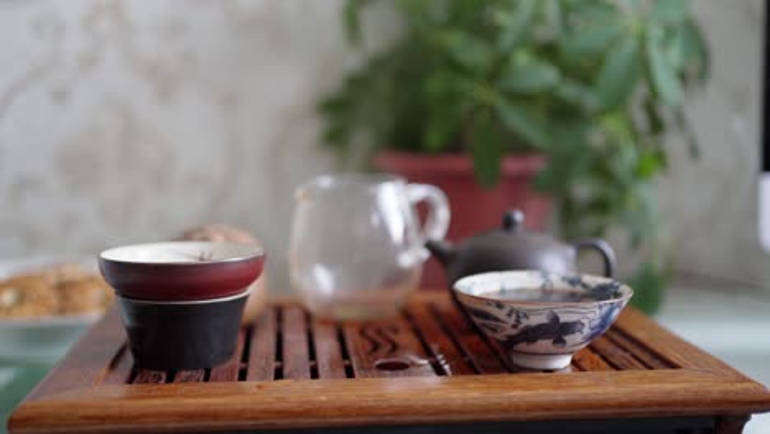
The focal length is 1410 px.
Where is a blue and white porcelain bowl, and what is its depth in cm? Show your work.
Position in the image: (542, 313)
Opposite edges: (466, 309), (617, 314)
Size in pixels = sqrt((617 - 466)**2 + (314 - 309)**2) = 151 px
Physical size ~ 8.2 cm
Depth = focal length * physical size / size in pixels = 1410 * 8.2 / 151 = 76.6 cm
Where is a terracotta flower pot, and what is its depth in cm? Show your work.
Position in the image: (471, 194)
Opposite edges: (374, 165), (550, 206)
Size in pixels = sqrt((550 - 374)**2 + (206 - 165)**2) = 181 px
Physical size ~ 15.0 cm
Depth = focal length * physical size / size in pixels = 1410 * 15.0 / 181 = 116.9 cm
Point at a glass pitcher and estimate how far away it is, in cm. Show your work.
Position in the image: (361, 242)
Opposite edges: (300, 293), (433, 186)
Size in pixels = sqrt((433 - 300)**2 + (293 - 186)**2) = 171 px
Physical size ~ 11.0 cm
Depth = focal length * physical size / size in pixels = 1410 * 11.0 / 171 = 90.7 cm
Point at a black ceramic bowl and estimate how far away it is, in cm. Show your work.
Position in the image: (181, 331)
Opposite edges: (129, 334), (239, 326)
Size in pixels = sqrt((239 - 129)**2 + (334 - 326)**2) = 110 px
Physical size ~ 6.1 cm
Depth = focal length * physical size / size in pixels = 1410 * 6.1 / 110 = 78.2 cm
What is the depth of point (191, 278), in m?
0.760
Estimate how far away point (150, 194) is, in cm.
127.2
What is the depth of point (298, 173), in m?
1.290
